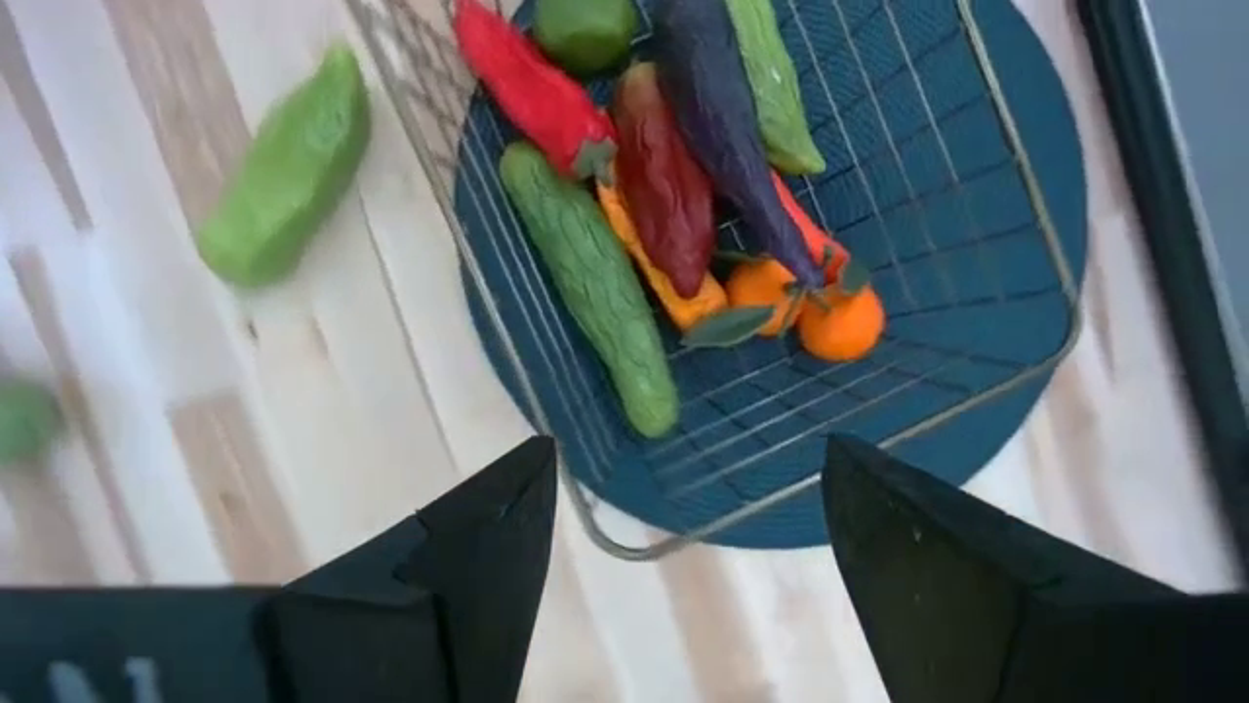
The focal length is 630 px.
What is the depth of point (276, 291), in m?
0.341
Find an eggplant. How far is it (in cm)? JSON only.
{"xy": [721, 118], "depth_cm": 29.5}
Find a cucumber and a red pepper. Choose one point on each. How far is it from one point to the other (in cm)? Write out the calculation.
Cucumber: at (586, 282), depth ~ 32.1 cm
Red pepper: at (527, 88), depth ~ 30.9 cm
Offset across the image ~ 9.8 cm
Depth offset = 32.1 - 30.9 = 1.2 cm
Total distance = sqrt(offset across the image**2 + depth offset**2) = sqrt(9.8**2 + 1.2**2) = 9.9 cm
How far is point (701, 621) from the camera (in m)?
0.375
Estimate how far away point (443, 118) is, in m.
0.345
